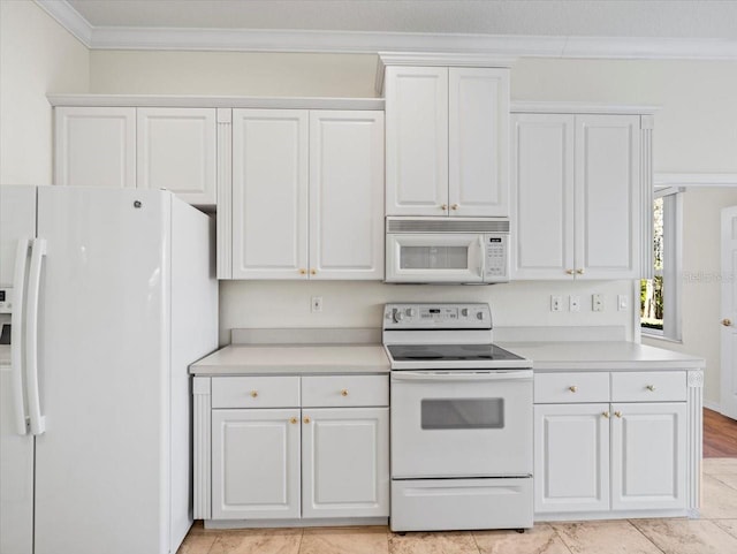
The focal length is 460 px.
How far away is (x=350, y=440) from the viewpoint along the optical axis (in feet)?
7.23

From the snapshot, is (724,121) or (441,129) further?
(724,121)

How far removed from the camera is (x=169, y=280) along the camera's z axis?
194 cm

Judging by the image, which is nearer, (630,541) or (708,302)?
(630,541)

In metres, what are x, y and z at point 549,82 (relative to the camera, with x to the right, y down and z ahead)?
(1.17, -1.25, 2.94)

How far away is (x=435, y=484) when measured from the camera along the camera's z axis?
2.20 metres

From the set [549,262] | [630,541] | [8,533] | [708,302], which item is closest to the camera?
[8,533]

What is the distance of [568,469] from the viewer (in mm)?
2256

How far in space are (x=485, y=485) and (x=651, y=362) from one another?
103 centimetres

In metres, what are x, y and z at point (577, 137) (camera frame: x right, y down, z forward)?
(1.20, -0.80, 2.62)

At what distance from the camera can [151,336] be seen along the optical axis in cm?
187

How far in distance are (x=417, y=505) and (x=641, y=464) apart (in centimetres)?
114

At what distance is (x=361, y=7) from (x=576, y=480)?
275cm

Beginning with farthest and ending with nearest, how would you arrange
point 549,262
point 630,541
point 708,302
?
point 708,302 > point 549,262 > point 630,541

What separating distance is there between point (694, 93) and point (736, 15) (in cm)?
46

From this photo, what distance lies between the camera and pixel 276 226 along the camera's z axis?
8.25ft

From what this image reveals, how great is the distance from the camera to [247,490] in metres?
2.19

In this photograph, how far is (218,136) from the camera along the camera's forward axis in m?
2.51

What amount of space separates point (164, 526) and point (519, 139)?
260cm

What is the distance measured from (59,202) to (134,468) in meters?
1.11

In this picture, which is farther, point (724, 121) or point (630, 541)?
point (724, 121)

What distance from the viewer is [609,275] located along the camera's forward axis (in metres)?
2.64

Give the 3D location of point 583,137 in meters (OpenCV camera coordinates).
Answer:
(1.23, -0.80, 2.62)
